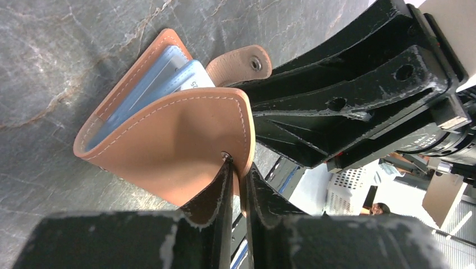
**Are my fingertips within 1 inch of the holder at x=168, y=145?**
nope

